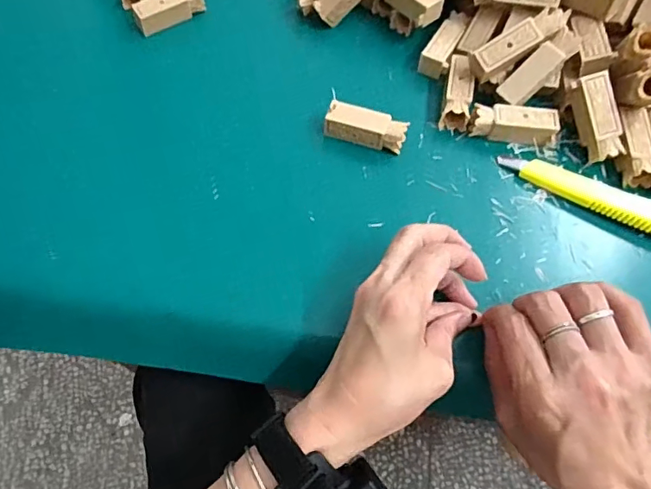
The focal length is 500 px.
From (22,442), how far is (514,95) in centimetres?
104.1

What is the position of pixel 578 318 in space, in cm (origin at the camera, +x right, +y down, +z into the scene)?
(13.3, 4.1, 28.1)

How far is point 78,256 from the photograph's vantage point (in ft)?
1.174

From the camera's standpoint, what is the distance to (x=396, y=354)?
27.4 cm

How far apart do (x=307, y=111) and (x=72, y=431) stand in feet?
2.857

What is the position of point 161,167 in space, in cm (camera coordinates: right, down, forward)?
(-13.3, -6.1, 39.5)

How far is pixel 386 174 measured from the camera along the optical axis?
0.391 meters

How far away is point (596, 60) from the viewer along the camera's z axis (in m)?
0.407

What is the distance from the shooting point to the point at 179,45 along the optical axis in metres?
0.473

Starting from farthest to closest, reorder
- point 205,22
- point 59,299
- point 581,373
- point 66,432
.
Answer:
point 66,432, point 205,22, point 59,299, point 581,373

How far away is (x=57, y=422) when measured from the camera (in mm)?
945

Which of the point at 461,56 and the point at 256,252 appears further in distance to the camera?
the point at 461,56

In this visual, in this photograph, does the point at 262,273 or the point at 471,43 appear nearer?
the point at 262,273

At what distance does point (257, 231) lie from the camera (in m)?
0.364

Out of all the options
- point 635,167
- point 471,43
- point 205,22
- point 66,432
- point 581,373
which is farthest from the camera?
point 66,432

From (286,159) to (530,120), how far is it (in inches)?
7.22

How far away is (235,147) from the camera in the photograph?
0.399m

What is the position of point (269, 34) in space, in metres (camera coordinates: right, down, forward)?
(-0.054, -0.189, 0.470)

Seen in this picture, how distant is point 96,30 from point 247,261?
0.998 ft

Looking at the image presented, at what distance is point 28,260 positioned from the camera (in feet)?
1.161

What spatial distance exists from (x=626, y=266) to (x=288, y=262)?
231 mm

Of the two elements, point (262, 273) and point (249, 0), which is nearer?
point (262, 273)

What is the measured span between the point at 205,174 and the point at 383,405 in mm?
222
